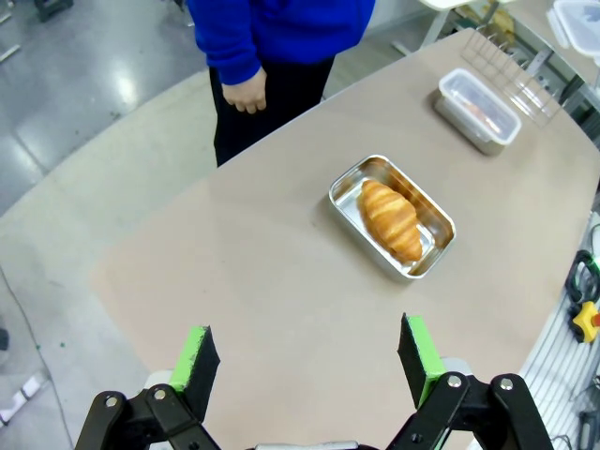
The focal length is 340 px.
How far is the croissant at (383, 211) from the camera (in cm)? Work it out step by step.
Actual size ≈ 13.1 cm
Edges: (361, 189), (421, 249)
Apparent size = √((421 - 361)² + (249 - 189)²) = 85 px
Depth = focal length × actual size / apparent size = 340 × 13.1 / 85 = 52.4 cm
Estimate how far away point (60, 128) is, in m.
1.556
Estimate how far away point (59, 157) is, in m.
1.486
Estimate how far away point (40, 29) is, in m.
1.907
